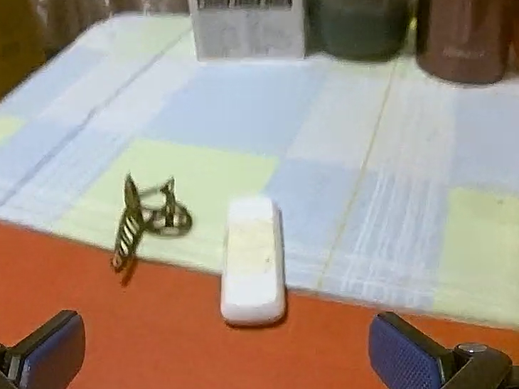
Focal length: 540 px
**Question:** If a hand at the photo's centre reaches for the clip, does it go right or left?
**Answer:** Left.

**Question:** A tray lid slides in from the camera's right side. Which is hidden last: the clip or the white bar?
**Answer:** The clip.

